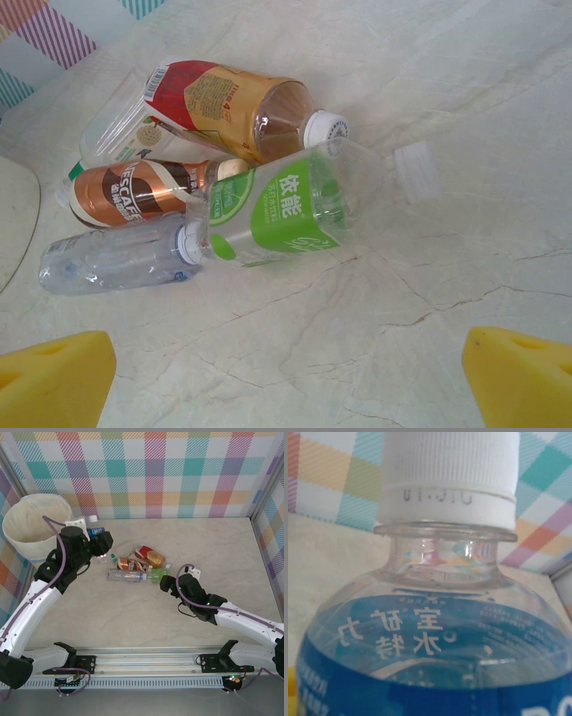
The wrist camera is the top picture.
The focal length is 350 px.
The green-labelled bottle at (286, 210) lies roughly 113 millimetres from the fingertips.
